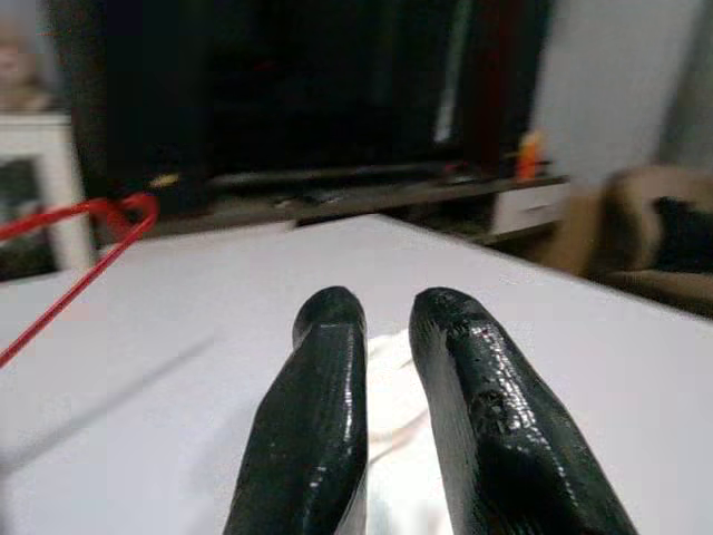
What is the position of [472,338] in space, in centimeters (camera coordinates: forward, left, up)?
(7.3, -1.9, -1.2)

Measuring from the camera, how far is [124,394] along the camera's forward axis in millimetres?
394

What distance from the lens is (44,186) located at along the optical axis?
0.999 metres

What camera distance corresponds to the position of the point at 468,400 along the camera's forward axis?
6.5 cm

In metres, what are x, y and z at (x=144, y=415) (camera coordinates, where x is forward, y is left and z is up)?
(0.371, 0.174, -0.127)

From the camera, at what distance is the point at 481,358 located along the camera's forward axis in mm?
69

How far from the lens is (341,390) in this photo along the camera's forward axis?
0.210 feet

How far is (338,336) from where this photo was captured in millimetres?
75

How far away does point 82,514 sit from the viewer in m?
0.287

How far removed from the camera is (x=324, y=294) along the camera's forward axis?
97mm

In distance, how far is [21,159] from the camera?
37.88 inches

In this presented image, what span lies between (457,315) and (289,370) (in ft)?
0.100

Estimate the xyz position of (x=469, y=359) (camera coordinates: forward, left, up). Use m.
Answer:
(0.069, -0.018, -0.015)
